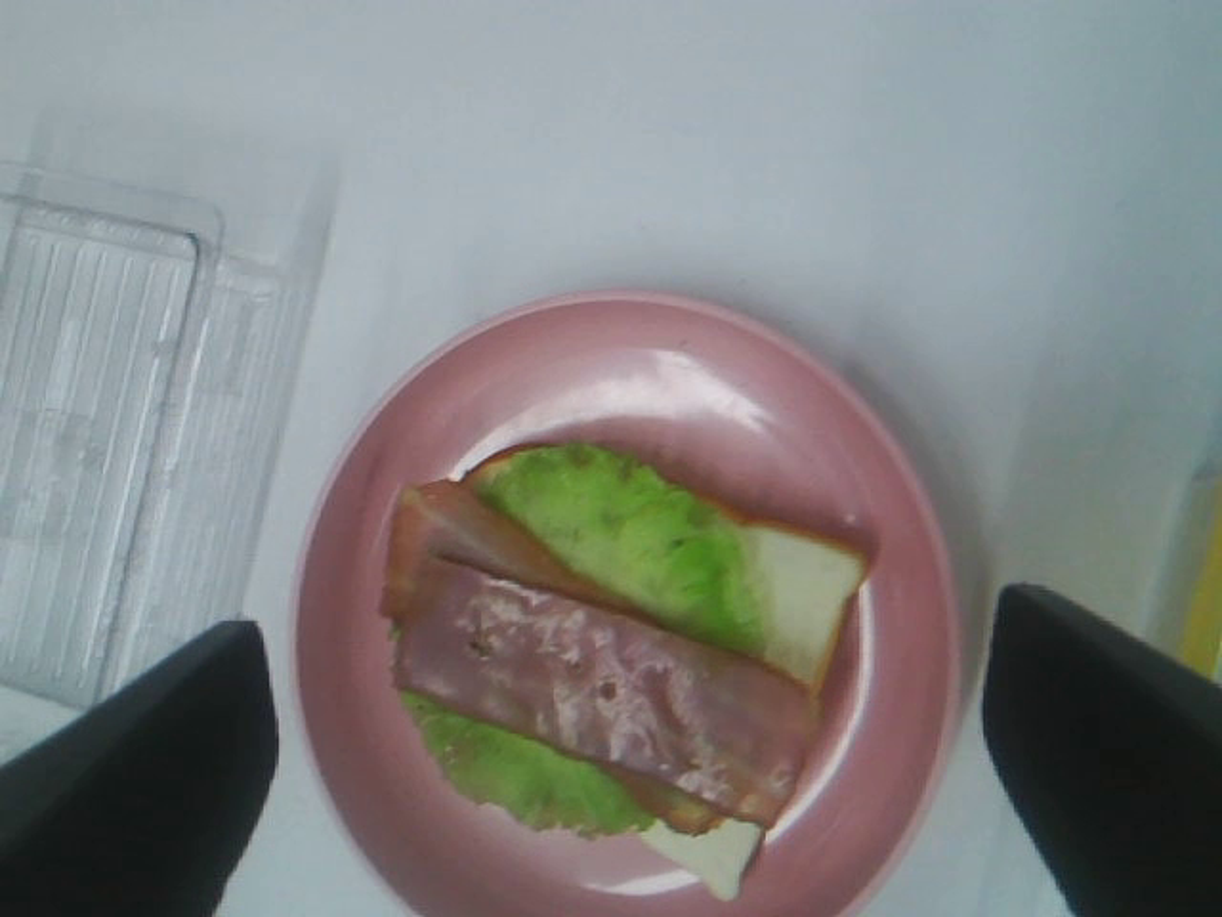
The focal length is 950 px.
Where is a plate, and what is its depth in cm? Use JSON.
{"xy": [676, 381], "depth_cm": 30.6}
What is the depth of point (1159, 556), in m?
0.283
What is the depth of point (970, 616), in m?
0.293
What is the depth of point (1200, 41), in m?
0.283
